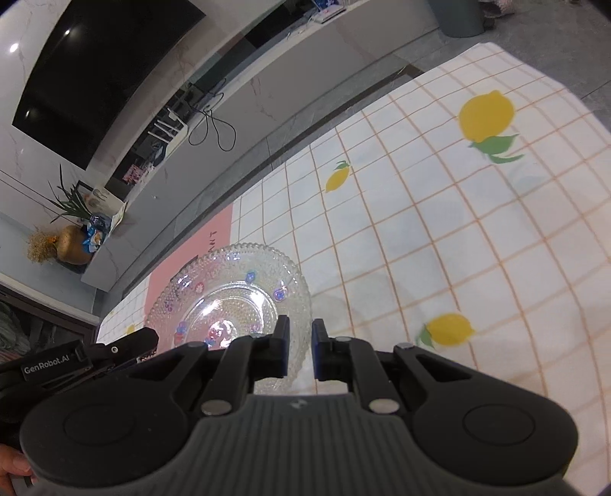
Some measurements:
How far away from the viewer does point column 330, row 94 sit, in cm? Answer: 123.9 cm
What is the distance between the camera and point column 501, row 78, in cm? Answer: 25.4 cm
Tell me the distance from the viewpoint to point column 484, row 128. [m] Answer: 0.252 m
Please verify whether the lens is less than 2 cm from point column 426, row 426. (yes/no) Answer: No
